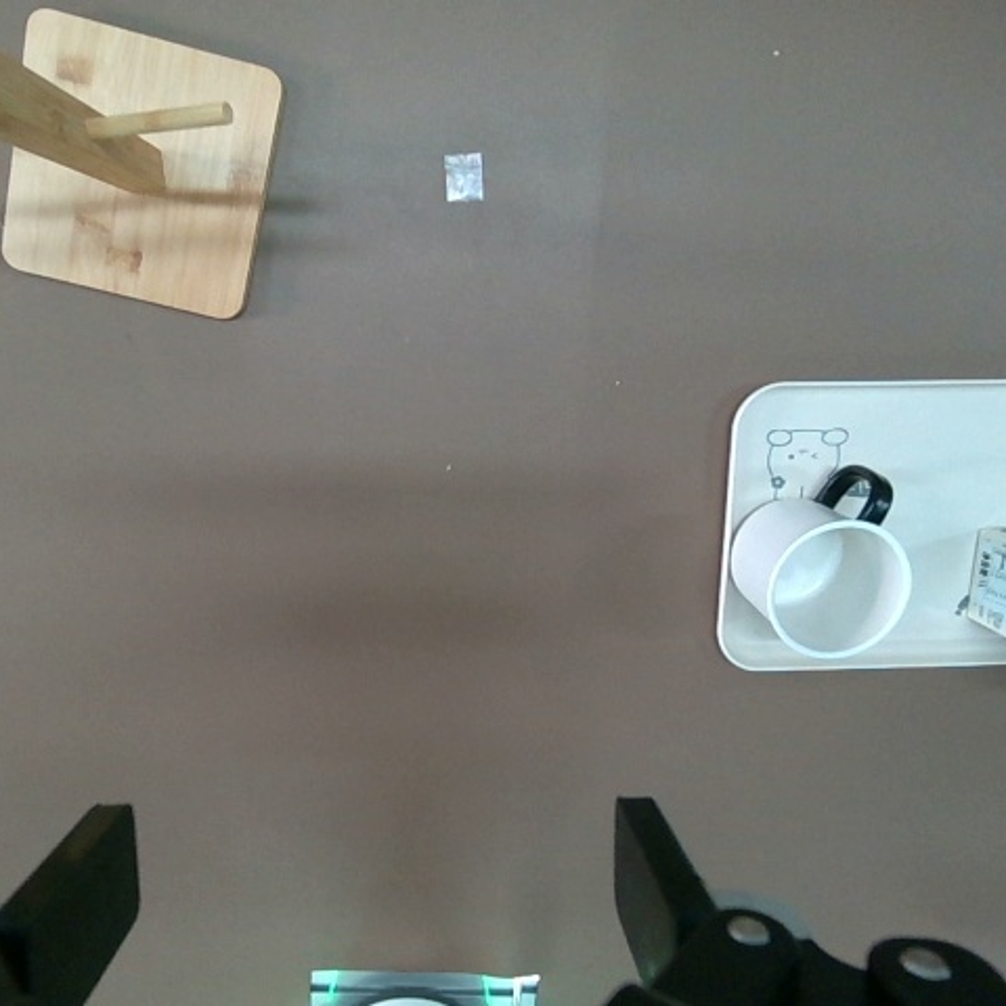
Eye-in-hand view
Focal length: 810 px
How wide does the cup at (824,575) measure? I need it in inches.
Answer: 3.7 inches wide.
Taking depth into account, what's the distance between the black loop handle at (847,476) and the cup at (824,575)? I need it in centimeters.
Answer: I'd say 8.5 centimeters.
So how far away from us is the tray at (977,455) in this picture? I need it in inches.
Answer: Depth: 23.1 inches.
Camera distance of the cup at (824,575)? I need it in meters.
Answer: It's roughly 0.609 meters from the lens.
